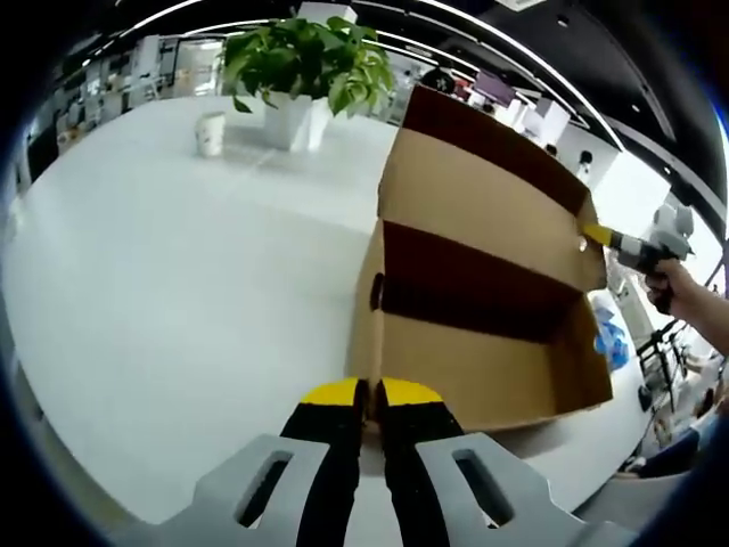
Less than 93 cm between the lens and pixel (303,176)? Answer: yes
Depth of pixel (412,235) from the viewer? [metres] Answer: roughly 0.202 m
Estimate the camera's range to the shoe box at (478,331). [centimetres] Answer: roughly 25.0 cm
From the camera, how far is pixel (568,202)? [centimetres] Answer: roughly 24.3 cm
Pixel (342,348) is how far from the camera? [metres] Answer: roughly 0.208 m
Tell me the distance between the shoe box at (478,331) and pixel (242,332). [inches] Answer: roughly 9.6 in
